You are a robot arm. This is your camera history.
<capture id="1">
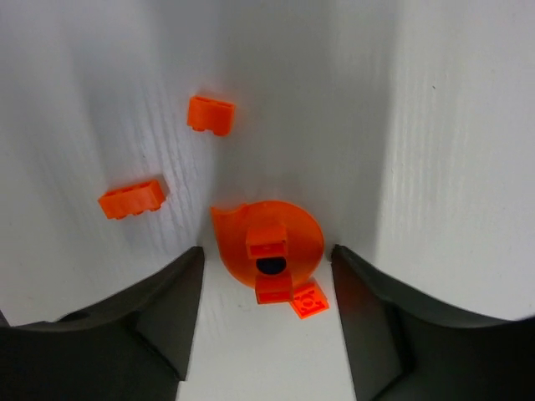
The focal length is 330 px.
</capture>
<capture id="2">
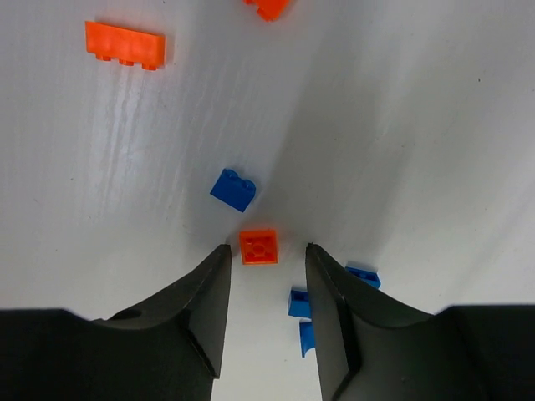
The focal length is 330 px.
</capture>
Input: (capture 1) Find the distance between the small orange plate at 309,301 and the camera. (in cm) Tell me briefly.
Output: About 16.0 cm.
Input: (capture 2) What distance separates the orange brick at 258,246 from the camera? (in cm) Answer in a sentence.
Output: I'd say 14.7 cm.
